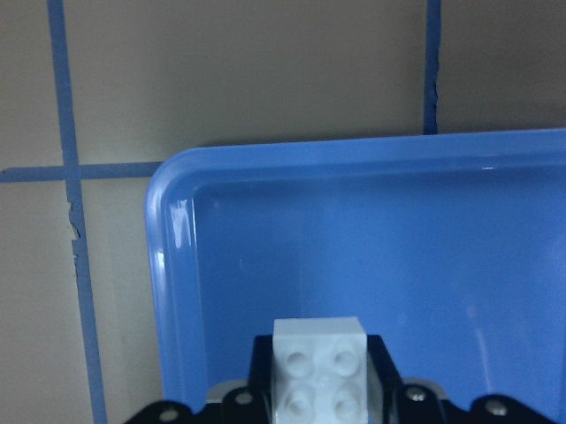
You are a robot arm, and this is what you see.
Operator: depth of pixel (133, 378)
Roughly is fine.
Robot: Pixel (133, 378) is at a depth of 30 cm.
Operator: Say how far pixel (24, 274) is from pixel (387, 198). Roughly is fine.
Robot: The actual distance between pixel (24, 274) and pixel (387, 198) is close to 26 cm.
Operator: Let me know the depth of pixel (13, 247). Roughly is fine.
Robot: The estimated depth of pixel (13, 247) from the camera is 28 cm.
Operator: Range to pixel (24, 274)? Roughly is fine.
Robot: Pixel (24, 274) appears at a camera distance of 28 cm.
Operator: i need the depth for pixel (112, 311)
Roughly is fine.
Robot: From the viewpoint of this photo, pixel (112, 311) is 29 cm away.
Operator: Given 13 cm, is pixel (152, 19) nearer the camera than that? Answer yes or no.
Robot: No.
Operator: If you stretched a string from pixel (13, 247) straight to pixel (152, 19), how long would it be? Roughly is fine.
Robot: Pixel (152, 19) lies at a distance from pixel (13, 247) of about 18 cm.
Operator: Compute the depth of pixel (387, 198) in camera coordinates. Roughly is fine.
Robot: The estimated depth of pixel (387, 198) from the camera is 28 cm.
